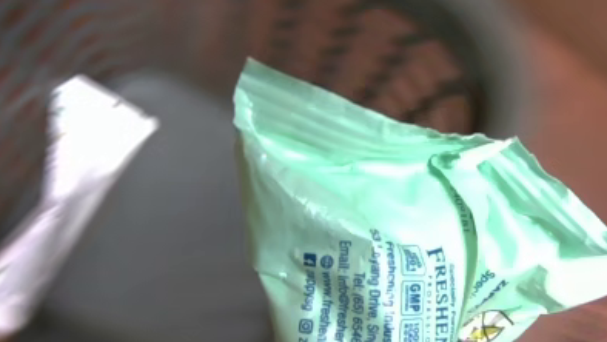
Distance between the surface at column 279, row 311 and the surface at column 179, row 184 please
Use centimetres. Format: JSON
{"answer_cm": 39.4}
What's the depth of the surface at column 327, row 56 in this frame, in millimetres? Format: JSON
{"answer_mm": 335}
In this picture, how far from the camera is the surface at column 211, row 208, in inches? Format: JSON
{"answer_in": 17.7}
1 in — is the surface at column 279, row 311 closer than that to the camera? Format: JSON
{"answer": false}
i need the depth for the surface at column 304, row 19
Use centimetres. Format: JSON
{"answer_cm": 31.4}
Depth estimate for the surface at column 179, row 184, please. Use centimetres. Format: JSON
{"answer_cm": 45.0}
